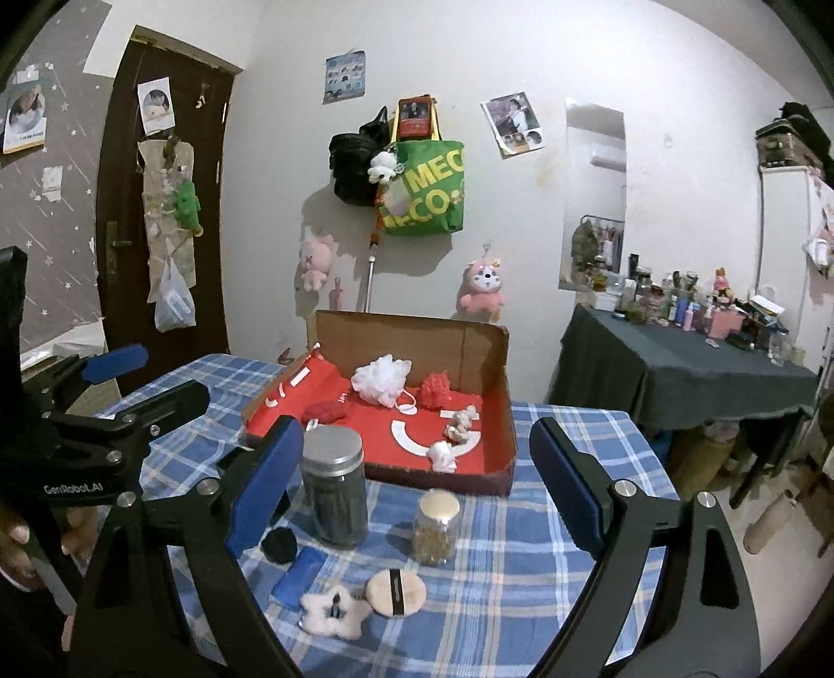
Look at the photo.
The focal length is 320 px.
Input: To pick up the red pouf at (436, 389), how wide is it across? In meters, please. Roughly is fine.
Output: 0.06
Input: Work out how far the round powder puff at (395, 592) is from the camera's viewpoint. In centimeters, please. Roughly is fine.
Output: 22
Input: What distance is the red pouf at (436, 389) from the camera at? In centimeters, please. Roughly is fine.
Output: 52
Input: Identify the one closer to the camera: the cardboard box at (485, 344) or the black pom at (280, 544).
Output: black pom
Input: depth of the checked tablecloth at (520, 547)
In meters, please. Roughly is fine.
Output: 0.27
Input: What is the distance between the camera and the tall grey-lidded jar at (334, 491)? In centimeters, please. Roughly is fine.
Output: 24
